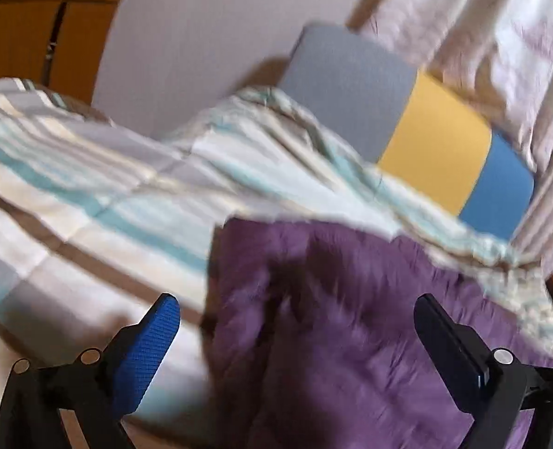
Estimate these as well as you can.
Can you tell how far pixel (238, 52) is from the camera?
101.9 cm
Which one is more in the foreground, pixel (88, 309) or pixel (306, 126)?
pixel (88, 309)
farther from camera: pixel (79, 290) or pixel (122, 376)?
pixel (79, 290)
